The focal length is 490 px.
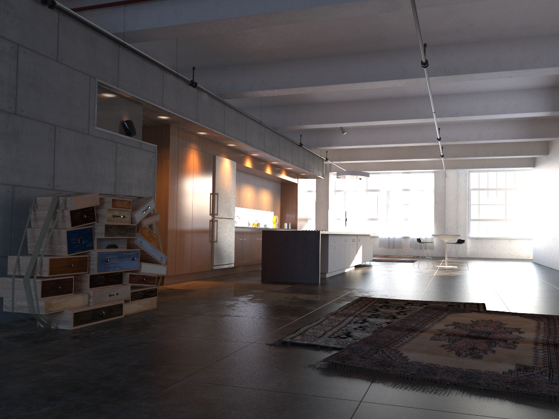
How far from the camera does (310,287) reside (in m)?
8.22

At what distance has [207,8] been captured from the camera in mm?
6088

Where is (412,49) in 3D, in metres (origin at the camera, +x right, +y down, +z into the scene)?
(2.18, -2.62, 8.06)

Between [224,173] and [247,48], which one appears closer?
[247,48]

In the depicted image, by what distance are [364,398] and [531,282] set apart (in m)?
8.41

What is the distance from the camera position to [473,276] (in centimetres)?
1088

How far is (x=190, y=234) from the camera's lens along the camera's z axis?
9.06m

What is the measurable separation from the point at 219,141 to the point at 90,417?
791 centimetres

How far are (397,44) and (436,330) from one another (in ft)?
16.8

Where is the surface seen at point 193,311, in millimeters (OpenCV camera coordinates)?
(-975, 1159, 5644)

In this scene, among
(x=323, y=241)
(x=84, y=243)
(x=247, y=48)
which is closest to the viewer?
(x=84, y=243)

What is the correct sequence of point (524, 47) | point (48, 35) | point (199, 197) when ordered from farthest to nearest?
point (199, 197) → point (524, 47) → point (48, 35)

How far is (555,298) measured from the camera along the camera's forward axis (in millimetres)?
7072

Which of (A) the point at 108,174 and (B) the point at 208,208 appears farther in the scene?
(B) the point at 208,208

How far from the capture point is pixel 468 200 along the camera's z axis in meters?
21.2

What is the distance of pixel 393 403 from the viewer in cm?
259

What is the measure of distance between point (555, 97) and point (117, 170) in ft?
28.2

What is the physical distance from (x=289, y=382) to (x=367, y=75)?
6.43 metres

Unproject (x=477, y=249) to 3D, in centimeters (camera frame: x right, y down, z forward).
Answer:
(853, 172, 2092)

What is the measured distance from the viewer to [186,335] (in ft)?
14.1

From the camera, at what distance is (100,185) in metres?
6.09

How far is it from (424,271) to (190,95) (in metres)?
7.38
